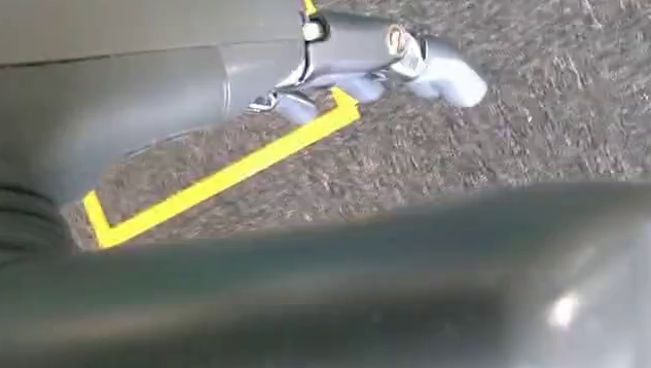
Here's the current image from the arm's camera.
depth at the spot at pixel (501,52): 29.0 inches.
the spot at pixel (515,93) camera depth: 28.6 inches.
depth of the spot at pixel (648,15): 26.4 inches.
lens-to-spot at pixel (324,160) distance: 32.4 inches.
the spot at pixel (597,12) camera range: 27.3 inches.
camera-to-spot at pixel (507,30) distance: 29.0 inches.
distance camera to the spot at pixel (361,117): 31.6 inches.
